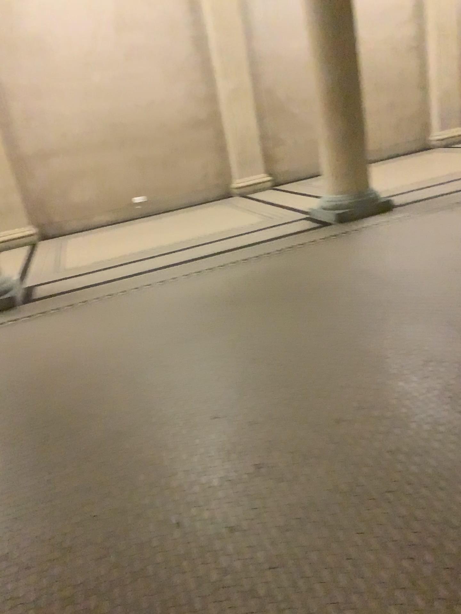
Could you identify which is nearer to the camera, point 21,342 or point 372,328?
point 372,328

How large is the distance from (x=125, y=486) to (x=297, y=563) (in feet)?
2.74

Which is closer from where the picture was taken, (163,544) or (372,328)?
(163,544)

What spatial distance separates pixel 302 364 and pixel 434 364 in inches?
27.0

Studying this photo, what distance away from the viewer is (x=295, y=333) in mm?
3254

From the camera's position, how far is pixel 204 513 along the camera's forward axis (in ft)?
6.28

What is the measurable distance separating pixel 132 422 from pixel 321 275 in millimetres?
2194

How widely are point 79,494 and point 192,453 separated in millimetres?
501

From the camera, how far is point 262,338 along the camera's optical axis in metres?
3.29

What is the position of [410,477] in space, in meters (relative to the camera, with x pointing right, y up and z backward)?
(0.67, -0.66, -1.90)

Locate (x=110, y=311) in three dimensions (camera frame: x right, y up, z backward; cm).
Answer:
(-102, -10, -438)

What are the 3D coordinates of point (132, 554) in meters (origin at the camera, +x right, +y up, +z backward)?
(-0.34, -0.89, -1.80)

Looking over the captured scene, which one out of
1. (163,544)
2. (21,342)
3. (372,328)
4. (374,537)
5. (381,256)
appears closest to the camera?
(374,537)

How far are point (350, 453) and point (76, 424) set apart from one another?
4.73 feet

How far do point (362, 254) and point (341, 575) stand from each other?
3.35 meters

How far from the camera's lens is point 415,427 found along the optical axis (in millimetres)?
2166

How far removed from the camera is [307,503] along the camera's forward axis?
1.87 meters

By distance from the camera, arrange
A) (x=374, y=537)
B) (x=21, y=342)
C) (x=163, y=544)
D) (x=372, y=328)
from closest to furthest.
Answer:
1. (x=374, y=537)
2. (x=163, y=544)
3. (x=372, y=328)
4. (x=21, y=342)

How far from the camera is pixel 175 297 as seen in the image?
442 centimetres

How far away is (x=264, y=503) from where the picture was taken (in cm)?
191

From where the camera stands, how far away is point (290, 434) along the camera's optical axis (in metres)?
2.28

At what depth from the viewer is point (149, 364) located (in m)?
3.24
